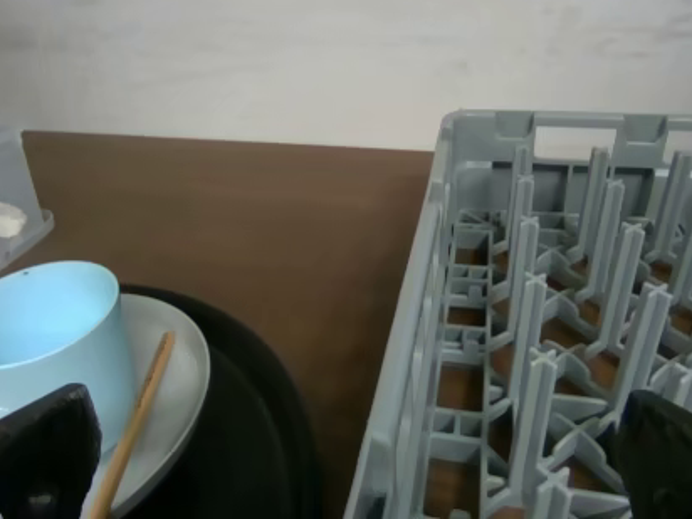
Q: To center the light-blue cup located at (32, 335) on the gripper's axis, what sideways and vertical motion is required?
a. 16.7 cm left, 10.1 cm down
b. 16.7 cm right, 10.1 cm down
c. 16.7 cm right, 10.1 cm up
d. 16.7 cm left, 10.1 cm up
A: a
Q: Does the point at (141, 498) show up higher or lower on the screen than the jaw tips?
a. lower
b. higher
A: a
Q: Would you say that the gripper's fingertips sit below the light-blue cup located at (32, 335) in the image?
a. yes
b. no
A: a
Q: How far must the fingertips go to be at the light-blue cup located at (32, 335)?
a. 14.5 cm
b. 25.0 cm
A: b
